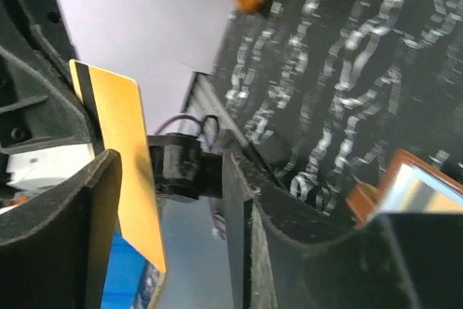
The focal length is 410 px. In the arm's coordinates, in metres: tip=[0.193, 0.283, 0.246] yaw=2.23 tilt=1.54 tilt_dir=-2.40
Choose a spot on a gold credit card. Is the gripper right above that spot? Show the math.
Gold credit card: at (106, 91)
Spot straight below the gripper: (169, 157)
Error right in the image: about -0.001 m
Error up in the image: about 0.025 m
Image right, in the arm's axes = (cos(yaw), sin(yaw)) = (cos(2.23), sin(2.23)) = (-0.612, 0.790)
Image up, in the arm's axes = (-sin(yaw), cos(yaw)) = (-0.790, -0.612)
Move = error right * image right + error up * image up = -0.001 * (-0.612, 0.790) + 0.025 * (-0.790, -0.612) = (-0.019, -0.016) m
Goal = tip + move = (0.193, 0.283) + (-0.019, -0.016) = (0.174, 0.267) m
Length of the move = sqrt((-0.019)^2 + (-0.016)^2) = 0.025 m
Lined up (within 0.02 m)? 0.025 >= 0.02, so no
